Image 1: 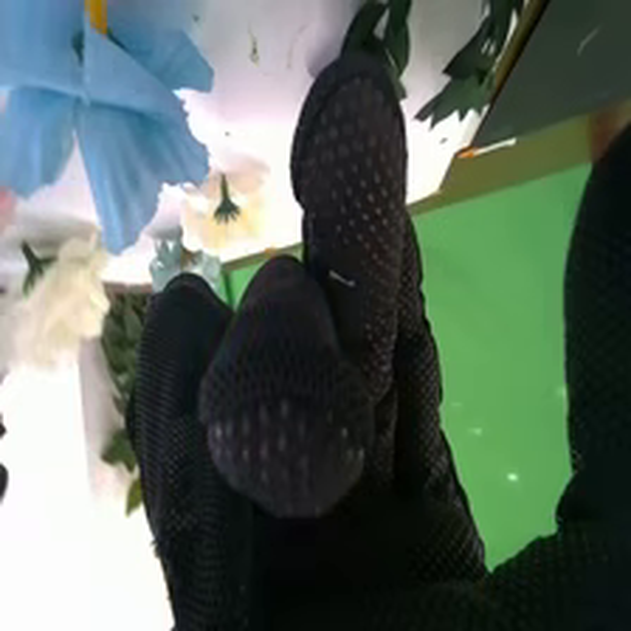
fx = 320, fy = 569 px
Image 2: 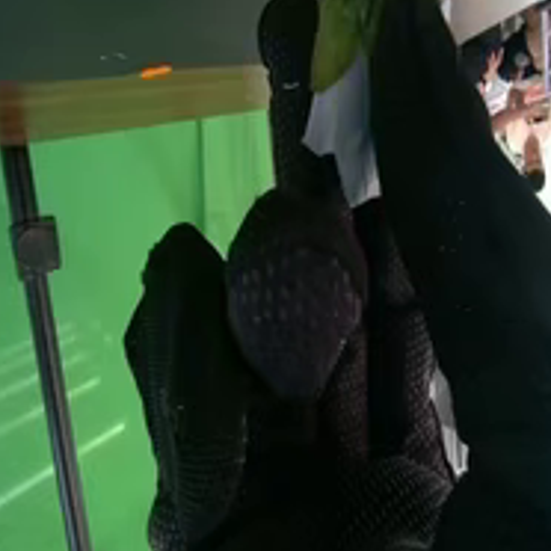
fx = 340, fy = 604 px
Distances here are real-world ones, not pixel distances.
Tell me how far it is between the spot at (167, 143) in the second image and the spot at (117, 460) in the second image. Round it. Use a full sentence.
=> The distance from the spot at (167, 143) in the second image to the spot at (117, 460) in the second image is 24 inches.
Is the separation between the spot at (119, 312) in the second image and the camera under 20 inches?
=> no
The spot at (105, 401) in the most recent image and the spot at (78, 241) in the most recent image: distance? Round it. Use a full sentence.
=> The distance separating the spot at (105, 401) in the most recent image and the spot at (78, 241) in the most recent image is roughly 11 inches.
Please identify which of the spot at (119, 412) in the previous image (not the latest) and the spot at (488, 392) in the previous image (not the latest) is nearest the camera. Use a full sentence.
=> When the spot at (119, 412) in the previous image (not the latest) and the spot at (488, 392) in the previous image (not the latest) are compared by distance to the camera, the closer is the spot at (488, 392) in the previous image (not the latest).
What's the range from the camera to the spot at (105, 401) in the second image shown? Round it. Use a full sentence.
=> The depth at the spot at (105, 401) in the second image shown is 42 inches.
